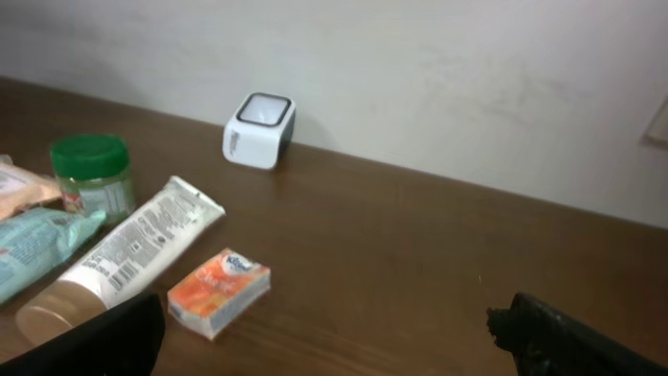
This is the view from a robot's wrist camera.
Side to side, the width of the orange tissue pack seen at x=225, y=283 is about 7.7cm.
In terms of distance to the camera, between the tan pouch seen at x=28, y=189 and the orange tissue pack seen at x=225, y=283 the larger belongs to the tan pouch.
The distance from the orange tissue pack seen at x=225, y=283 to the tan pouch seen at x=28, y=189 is 27.1cm.
